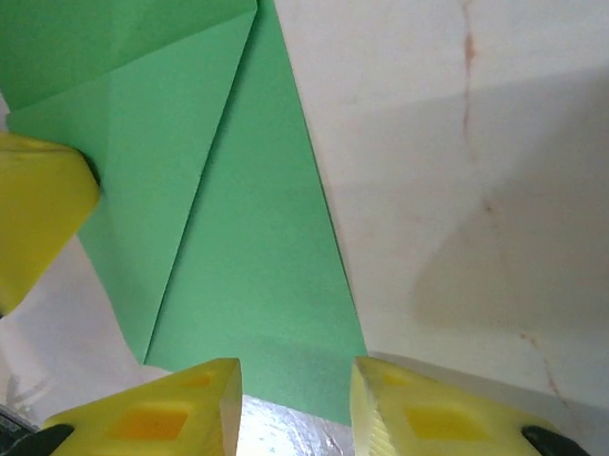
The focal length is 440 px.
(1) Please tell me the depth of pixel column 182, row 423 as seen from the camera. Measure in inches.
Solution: 2.8
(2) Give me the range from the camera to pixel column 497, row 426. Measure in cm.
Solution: 6.5
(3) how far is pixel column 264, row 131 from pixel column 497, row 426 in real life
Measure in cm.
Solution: 6.2
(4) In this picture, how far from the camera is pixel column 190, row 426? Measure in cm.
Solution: 6.4
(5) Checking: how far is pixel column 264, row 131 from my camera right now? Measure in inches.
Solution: 3.2
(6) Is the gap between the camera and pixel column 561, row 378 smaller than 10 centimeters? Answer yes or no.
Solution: yes
